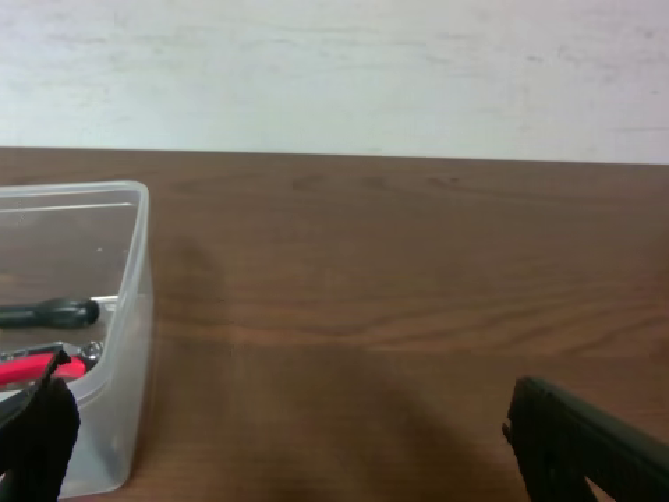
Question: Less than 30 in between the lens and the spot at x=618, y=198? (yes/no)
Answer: yes

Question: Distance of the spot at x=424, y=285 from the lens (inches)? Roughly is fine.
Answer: I'd say 16 in.

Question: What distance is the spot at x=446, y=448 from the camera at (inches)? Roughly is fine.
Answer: 11 in, roughly.

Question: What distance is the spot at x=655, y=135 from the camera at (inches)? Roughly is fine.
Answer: Close to 25 in.

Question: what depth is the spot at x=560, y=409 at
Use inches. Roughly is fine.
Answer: Its depth is about 3 in.

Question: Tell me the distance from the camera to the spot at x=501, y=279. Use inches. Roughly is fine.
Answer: I'd say 16 in.

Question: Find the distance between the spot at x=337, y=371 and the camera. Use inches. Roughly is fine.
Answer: The spot at x=337, y=371 sits about 12 in away.

